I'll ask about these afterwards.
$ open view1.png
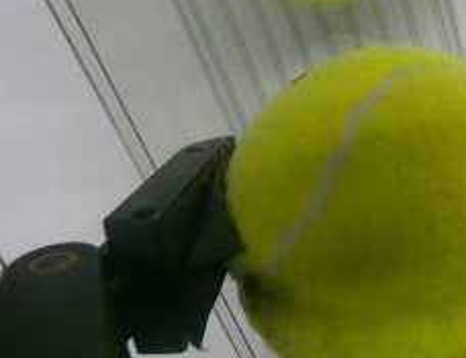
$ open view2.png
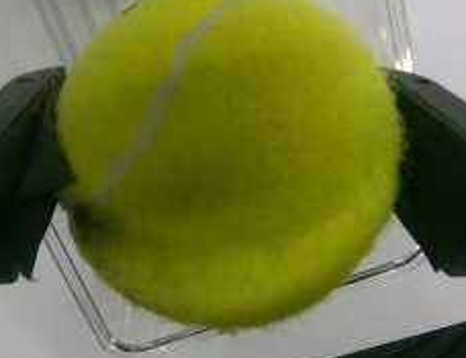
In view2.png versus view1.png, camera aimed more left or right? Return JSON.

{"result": "right"}

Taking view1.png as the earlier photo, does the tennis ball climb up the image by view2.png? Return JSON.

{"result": "yes"}

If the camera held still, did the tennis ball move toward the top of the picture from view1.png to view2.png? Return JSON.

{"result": "yes"}

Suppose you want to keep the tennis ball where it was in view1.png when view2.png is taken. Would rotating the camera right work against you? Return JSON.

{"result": "yes"}

